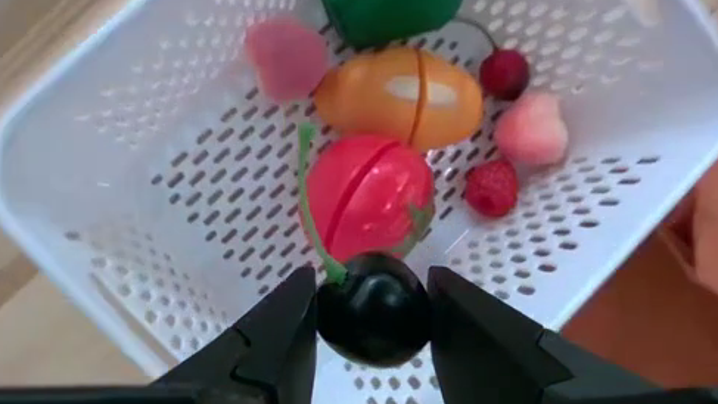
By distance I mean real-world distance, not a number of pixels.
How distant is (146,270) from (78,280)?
4.2 centimetres

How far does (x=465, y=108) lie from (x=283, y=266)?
100 mm

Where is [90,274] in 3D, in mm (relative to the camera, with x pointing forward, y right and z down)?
(128, -74, 20)

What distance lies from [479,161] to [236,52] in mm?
118

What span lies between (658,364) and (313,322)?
223 millimetres

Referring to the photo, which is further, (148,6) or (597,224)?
(597,224)

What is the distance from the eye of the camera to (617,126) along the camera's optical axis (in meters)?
0.194

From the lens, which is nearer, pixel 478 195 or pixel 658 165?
pixel 658 165

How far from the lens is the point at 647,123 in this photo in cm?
18.4

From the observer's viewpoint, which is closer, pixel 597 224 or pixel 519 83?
pixel 597 224

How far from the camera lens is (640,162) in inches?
7.02

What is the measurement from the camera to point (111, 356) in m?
0.199

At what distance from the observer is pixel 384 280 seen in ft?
0.328

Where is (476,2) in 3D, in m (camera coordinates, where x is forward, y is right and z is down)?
(0.215, 0.052, -0.089)

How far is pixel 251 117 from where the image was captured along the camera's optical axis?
203 millimetres

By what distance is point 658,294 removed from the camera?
0.775 feet

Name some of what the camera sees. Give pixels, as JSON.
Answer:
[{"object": "thin green stem", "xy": [307, 190]}]

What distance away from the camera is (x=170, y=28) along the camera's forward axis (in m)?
0.140
